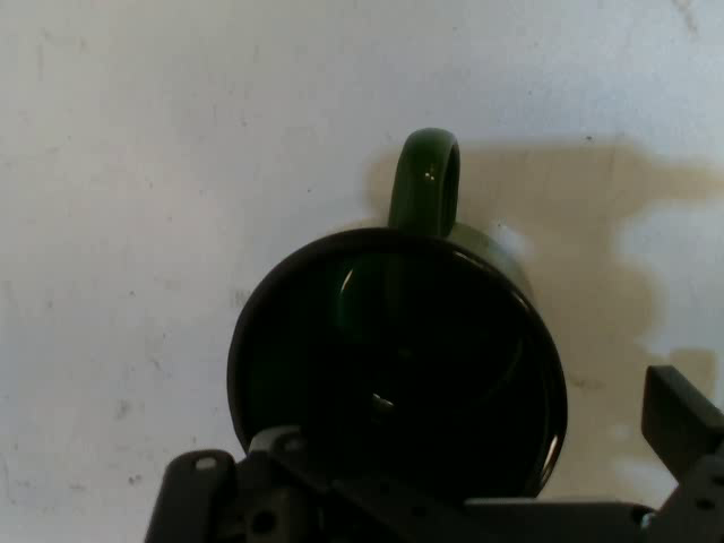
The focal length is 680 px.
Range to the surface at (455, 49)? approximately 0.23 metres
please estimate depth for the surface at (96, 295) approximately 0.28 metres
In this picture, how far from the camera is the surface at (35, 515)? approximately 0.31 metres
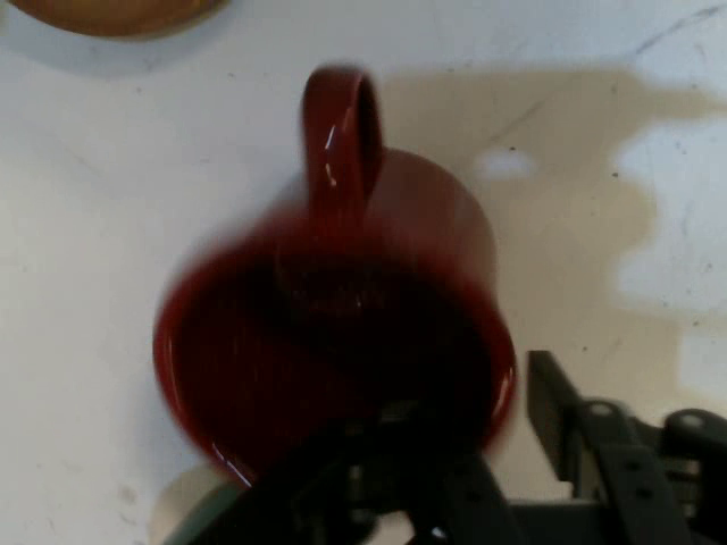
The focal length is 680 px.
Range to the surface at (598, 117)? approximately 0.24 metres
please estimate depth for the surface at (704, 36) approximately 0.23 metres
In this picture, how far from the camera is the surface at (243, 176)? approximately 0.27 metres
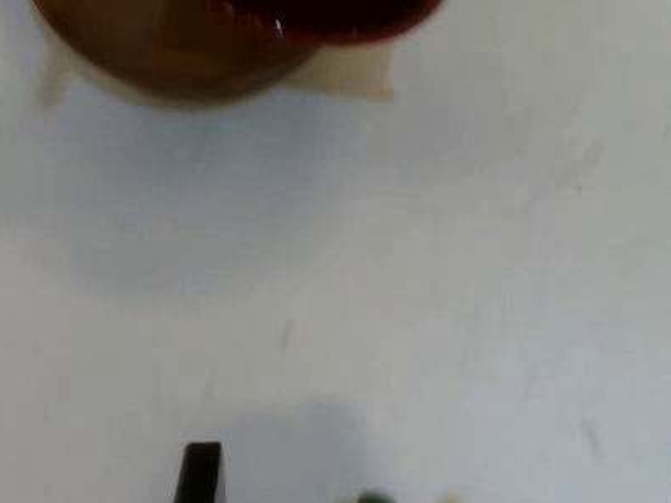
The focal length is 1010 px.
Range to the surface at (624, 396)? approximately 0.38 metres
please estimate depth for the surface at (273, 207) approximately 0.40 metres
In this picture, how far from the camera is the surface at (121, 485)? approximately 0.38 metres
